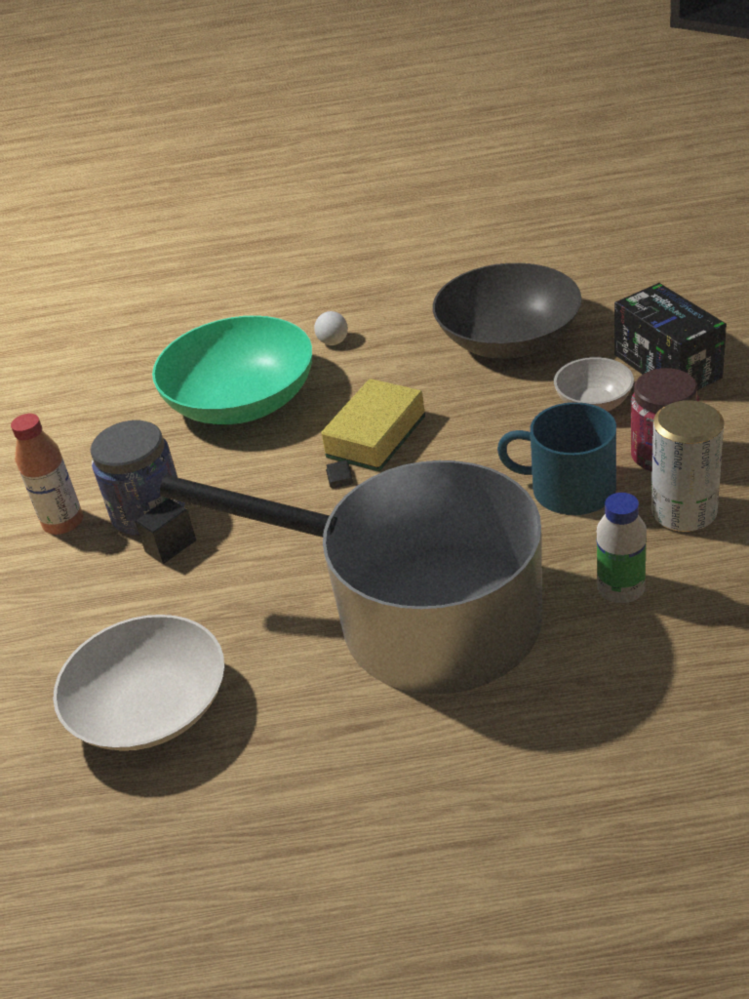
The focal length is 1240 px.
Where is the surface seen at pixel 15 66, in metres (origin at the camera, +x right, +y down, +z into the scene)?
(-0.727, -0.875, 2.510)

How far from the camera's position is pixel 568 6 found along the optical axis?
2384 millimetres

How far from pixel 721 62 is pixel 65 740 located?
161.1cm

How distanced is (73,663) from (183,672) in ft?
0.339

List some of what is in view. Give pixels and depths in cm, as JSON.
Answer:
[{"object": "mug", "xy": [569, 472], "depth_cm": 125.7}, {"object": "bowl", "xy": [507, 308], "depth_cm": 159.0}]

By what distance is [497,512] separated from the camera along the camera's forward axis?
3.982ft

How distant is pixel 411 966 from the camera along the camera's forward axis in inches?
36.89

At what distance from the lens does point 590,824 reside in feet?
3.316

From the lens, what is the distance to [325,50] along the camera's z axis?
236.8 centimetres

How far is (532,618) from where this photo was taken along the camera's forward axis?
113.7cm

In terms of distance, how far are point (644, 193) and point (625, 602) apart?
822mm

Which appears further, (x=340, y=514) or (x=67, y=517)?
(x=67, y=517)

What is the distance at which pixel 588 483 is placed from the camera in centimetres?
126.6

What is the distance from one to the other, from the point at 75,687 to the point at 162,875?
0.221m

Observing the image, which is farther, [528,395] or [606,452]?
[528,395]

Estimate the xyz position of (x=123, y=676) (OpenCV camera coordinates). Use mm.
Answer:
(-241, 170, 1192)

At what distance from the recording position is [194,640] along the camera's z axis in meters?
1.188

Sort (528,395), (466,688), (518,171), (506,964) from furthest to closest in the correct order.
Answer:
(518,171) → (528,395) → (466,688) → (506,964)
